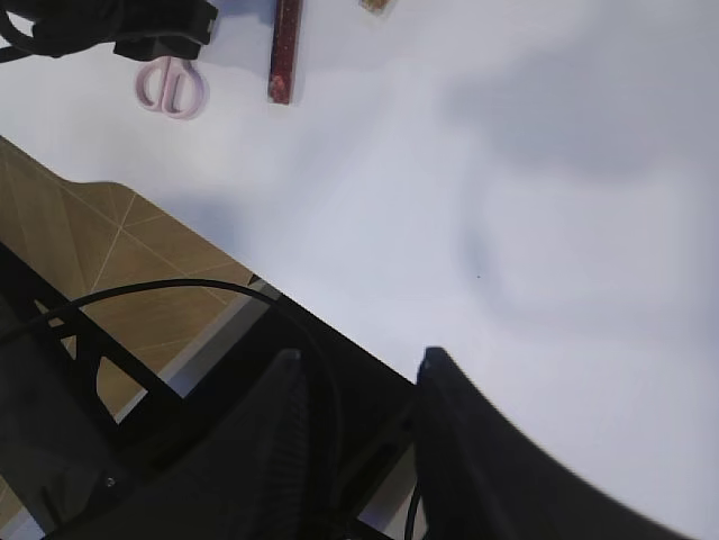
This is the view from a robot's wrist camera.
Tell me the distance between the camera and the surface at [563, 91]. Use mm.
308 mm.
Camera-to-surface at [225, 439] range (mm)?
82 mm.
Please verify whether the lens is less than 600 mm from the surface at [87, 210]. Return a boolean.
False
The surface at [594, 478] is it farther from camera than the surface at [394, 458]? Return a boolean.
False
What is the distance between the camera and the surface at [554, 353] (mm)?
322 mm.
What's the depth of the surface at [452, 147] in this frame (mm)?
331 mm.
